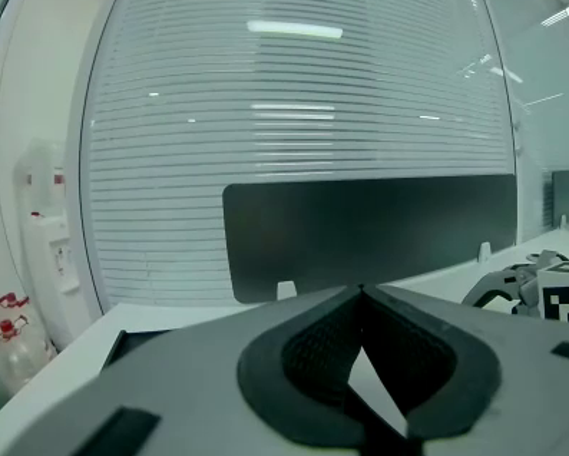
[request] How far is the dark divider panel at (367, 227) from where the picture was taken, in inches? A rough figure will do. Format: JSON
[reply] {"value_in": 17}
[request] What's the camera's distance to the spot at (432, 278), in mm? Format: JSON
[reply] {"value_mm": 448}
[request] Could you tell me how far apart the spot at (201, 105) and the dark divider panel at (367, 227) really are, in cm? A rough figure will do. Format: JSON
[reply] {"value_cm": 43}
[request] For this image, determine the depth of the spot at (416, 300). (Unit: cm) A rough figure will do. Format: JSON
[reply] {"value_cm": 8}
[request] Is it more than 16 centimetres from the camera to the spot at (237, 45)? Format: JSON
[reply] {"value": true}
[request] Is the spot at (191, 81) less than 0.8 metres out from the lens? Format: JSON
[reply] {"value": true}
